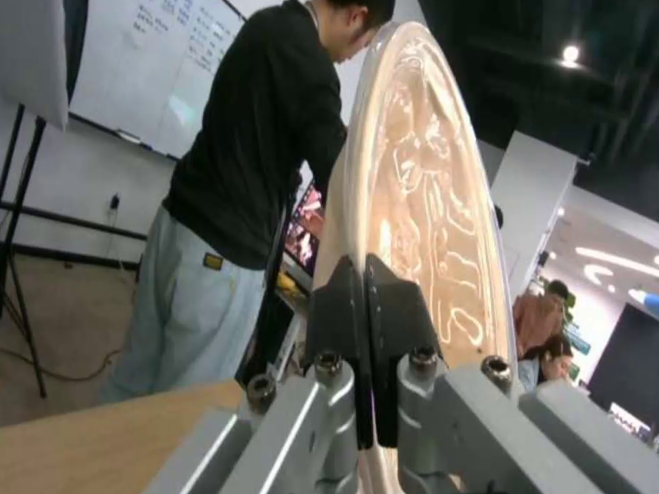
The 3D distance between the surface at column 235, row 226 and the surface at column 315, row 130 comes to 29.1cm.
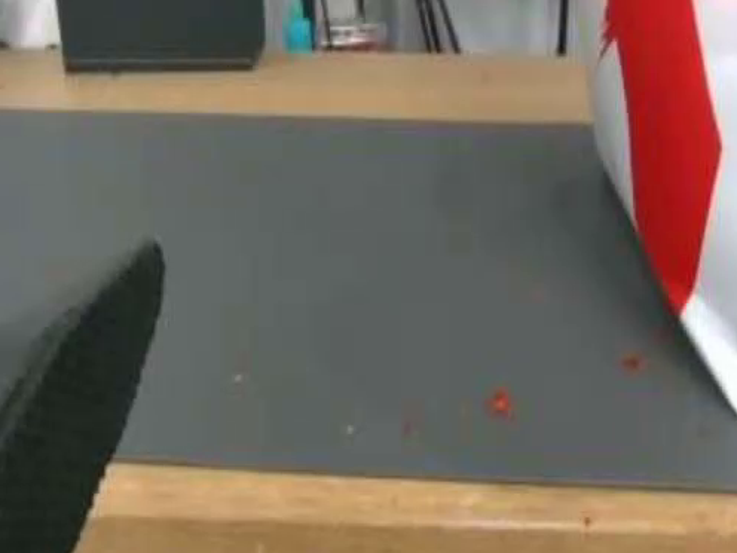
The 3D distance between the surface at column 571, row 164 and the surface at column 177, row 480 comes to 37.0cm.
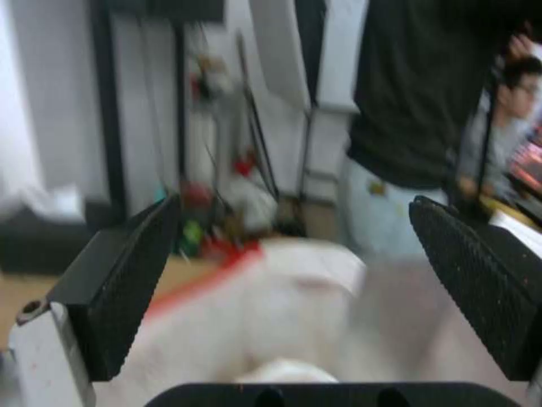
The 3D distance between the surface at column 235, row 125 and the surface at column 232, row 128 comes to 10.3cm.
